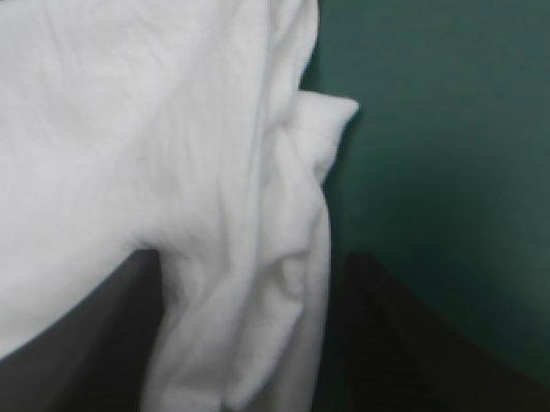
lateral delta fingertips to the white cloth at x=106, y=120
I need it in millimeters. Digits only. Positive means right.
-41
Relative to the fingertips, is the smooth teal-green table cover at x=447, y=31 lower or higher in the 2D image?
higher
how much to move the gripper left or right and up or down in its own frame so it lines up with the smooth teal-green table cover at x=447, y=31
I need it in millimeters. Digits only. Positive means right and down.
[+44, -59]
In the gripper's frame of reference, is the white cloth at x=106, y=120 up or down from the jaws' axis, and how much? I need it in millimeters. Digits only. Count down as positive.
-32
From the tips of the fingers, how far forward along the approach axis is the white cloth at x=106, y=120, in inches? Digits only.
1.3
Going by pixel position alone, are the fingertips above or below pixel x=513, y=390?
above
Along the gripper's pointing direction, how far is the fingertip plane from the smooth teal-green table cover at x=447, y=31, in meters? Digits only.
0.016
